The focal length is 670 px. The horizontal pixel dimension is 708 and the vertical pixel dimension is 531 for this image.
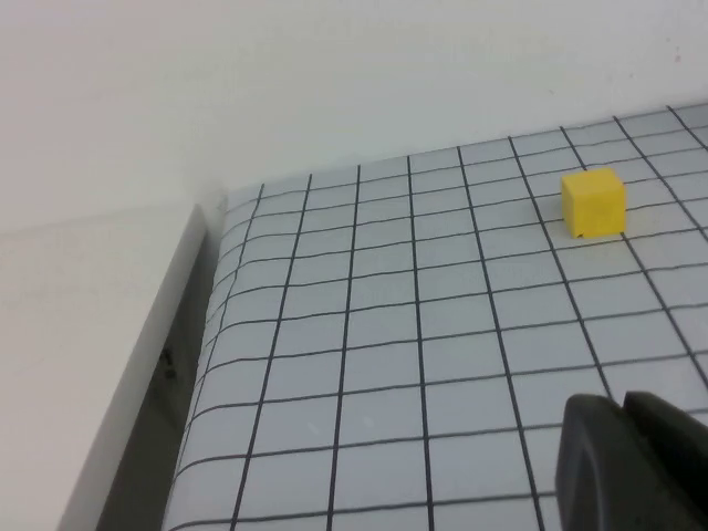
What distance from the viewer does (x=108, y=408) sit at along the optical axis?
1.385 feet

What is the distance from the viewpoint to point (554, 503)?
302 mm

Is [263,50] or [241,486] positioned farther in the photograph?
[263,50]

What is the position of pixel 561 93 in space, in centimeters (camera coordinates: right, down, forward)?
(18.8, -16.3, 62.0)

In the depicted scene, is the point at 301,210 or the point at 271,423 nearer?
the point at 271,423

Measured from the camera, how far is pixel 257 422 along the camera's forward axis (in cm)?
38.3

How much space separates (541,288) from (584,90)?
0.269 metres

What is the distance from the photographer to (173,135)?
0.641 metres

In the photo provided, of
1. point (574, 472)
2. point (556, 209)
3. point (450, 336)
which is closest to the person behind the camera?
point (574, 472)

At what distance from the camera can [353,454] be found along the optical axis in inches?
13.71

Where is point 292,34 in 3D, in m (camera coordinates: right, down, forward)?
(-0.055, -0.206, 0.589)

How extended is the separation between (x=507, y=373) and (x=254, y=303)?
0.644 feet

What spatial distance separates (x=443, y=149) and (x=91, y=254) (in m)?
0.342

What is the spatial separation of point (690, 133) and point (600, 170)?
0.160m

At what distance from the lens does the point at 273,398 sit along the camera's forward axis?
39.6 cm

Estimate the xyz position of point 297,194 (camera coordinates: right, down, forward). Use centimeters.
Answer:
(-5.6, -7.3, 63.3)

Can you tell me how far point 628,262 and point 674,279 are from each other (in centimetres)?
3.1

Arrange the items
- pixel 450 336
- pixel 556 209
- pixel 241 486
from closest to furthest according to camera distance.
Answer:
pixel 241 486 < pixel 450 336 < pixel 556 209

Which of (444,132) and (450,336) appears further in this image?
(444,132)

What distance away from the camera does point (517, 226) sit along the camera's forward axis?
0.507m

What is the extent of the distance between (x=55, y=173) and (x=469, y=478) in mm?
522

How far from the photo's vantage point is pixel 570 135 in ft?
2.047

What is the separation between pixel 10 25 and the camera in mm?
584
